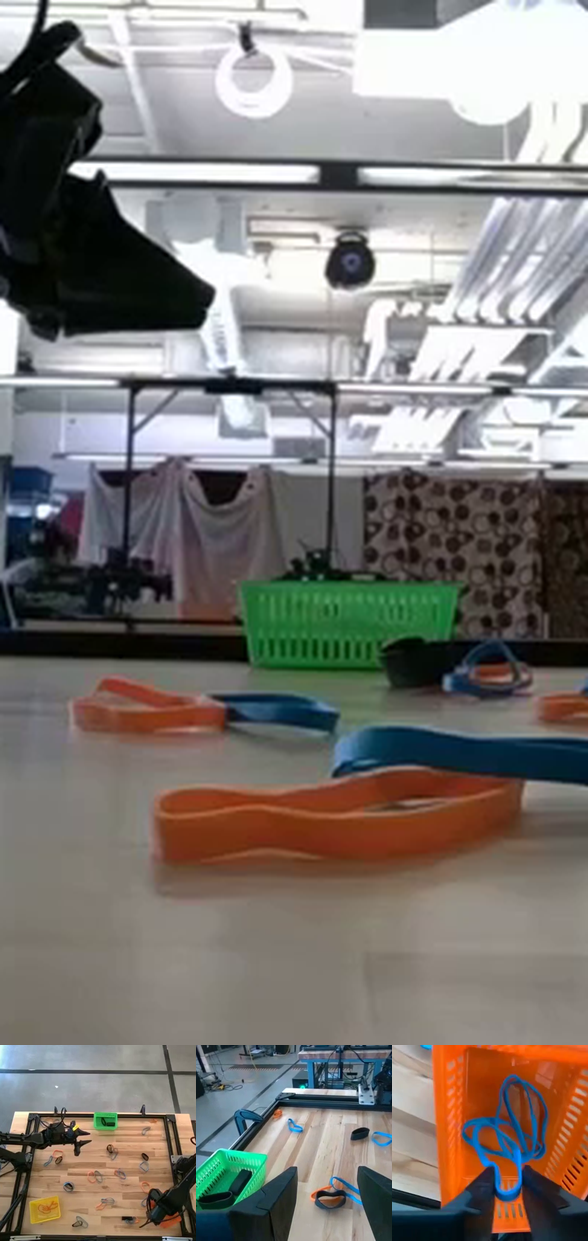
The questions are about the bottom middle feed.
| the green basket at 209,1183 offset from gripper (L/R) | Left: 20.8 cm. |
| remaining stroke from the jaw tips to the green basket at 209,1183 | 19.0 cm. |
